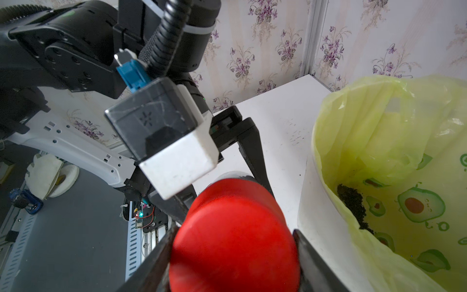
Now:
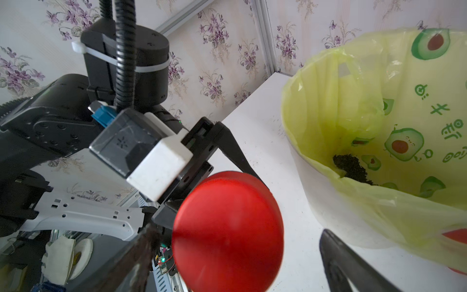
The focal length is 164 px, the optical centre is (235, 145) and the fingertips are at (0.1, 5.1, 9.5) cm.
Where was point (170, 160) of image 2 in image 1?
[197, 158]
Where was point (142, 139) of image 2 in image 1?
[172, 122]
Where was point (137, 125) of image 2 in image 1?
[171, 104]
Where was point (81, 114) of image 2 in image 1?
[101, 54]
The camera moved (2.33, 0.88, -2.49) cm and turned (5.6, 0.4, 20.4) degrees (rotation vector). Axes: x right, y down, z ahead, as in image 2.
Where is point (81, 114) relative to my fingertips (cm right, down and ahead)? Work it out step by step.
Same point in image 1: (101, 54)
Lens distortion: small
Without the rotation = (101, 54) rotated by (-5.6, -0.4, -20.4) degrees = (84, 123)
Disparity in y = 123 - 114 = 9 px, too small to triangulate
Estimated depth ≈ 16.8 cm
Right of the camera ≈ -15.8 cm
Down from the camera ≈ -2.9 cm
Offset = (right, down, depth) - fingertips = (-15.8, -2.9, 16.8) - (0.1, 5.1, 9.5) = (-15.9, -8.0, 7.3) cm
Between the fingers? no
